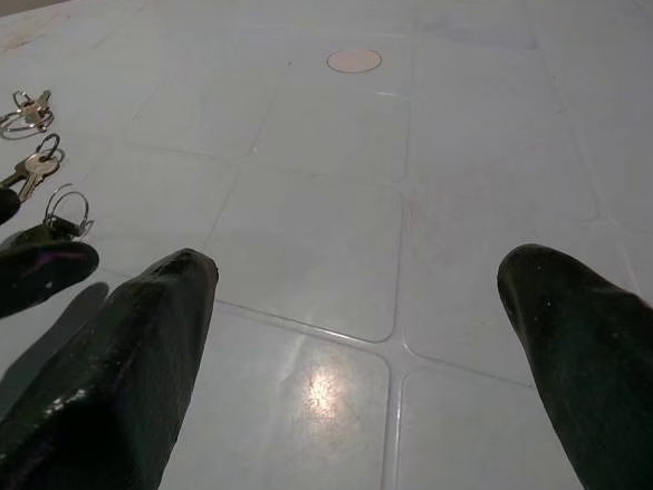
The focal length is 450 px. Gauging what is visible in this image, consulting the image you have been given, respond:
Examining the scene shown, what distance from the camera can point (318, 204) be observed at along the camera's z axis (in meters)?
0.274

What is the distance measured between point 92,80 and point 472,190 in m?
0.341

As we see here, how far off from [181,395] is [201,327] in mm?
16

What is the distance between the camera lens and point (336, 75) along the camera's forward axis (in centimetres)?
38.2

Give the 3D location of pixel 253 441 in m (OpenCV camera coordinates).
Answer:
(-0.029, 0.078, 0.181)

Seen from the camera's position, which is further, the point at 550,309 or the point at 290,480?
the point at 290,480

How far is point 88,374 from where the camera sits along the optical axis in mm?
60

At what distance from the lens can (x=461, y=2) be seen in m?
0.467

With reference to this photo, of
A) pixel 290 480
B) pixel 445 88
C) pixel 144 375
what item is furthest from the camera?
pixel 445 88

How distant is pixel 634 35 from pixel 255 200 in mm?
365

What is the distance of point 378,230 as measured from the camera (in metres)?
0.257

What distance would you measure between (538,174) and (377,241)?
11.3cm

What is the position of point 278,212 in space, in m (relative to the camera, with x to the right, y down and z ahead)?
(-0.029, -0.020, 0.272)

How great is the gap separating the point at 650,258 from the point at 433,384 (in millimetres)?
134

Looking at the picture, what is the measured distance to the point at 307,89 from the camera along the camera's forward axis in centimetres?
36.7

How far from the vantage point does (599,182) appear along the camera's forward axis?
27.2cm

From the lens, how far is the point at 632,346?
66mm

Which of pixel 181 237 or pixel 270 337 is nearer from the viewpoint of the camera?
pixel 270 337

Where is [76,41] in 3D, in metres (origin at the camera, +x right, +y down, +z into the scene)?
(-0.259, -0.210, 0.465)

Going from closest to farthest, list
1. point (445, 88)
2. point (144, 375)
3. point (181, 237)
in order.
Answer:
point (144, 375) → point (181, 237) → point (445, 88)

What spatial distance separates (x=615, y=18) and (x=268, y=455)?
1.563 feet

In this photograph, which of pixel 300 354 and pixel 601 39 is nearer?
pixel 300 354

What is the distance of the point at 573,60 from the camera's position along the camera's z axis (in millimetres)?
373
